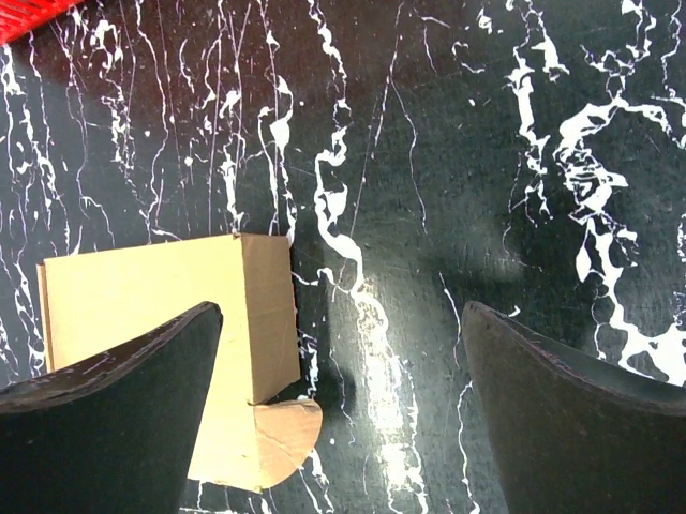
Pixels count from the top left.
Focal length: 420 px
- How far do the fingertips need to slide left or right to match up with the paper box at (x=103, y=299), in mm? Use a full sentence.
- I need to move sideways to line up with the paper box at (x=103, y=299), and the move is 157 mm to the left.
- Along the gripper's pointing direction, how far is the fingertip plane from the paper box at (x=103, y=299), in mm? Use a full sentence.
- The approach depth from the fingertips to the paper box at (x=103, y=299) is about 75 mm.
